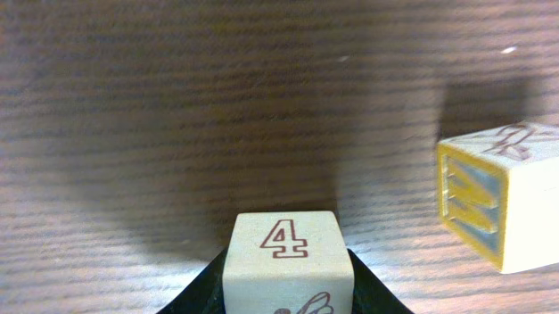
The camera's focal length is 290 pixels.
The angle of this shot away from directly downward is 18°.
